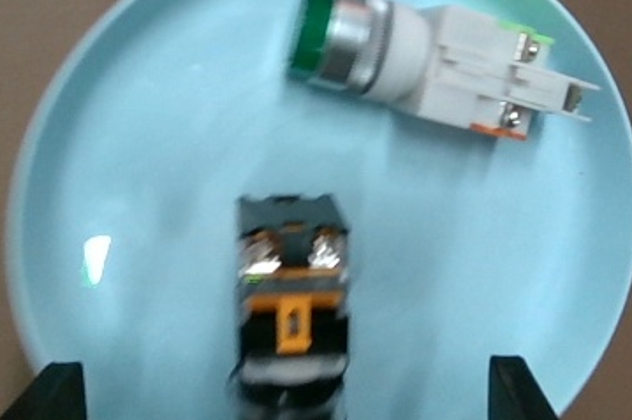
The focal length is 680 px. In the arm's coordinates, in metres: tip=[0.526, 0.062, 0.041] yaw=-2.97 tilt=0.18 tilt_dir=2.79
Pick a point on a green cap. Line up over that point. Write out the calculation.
Green cap: pixel (312, 28)
Going straight down, the gripper lands at: (286, 342)
Gap right in the picture: about 0.011 m
Gap up in the picture: about 0.081 m
Picture right, in the arm's axes = (cos(yaw), sin(yaw)) = (cos(-2.97), sin(-2.97)) = (-0.985, -0.171)
Picture up, in the arm's axes = (-sin(yaw), cos(yaw)) = (0.171, -0.985)
Move = gap right * picture right + gap up * picture up = 0.011 * (-0.985, -0.171) + 0.081 * (0.171, -0.985) = (0.003, -0.082) m
Target = tip + move = (0.526, 0.062) + (0.003, -0.082) = (0.529, -0.020) m
Distance to move = sqrt(0.003^2 + (-0.082)^2) = 0.082 m
Lined up before the move (within 0.02 m)? 0.082 >= 0.02, so no
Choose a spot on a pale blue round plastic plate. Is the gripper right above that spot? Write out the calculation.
Pale blue round plastic plate: pixel (495, 245)
Going straight down, the gripper lands at: (286, 342)
Gap right in the picture: about 0.072 m
Gap up in the picture: about 0.009 m
Picture right, in the arm's axes = (cos(yaw), sin(yaw)) = (cos(-2.97), sin(-2.97)) = (-0.985, -0.171)
Picture up, in the arm's axes = (-sin(yaw), cos(yaw)) = (0.171, -0.985)
Move = gap right * picture right + gap up * picture up = 0.072 * (-0.985, -0.171) + 0.009 * (0.171, -0.985) = (-0.069, -0.021) m
Target = tip + move = (0.526, 0.062) + (-0.069, -0.021) = (0.457, 0.041) m
Distance to move = sqrt((-0.069)^2 + (-0.021)^2) = 0.072 m
Lined up (within 0.02 m)? 0.072 >= 0.02, so no
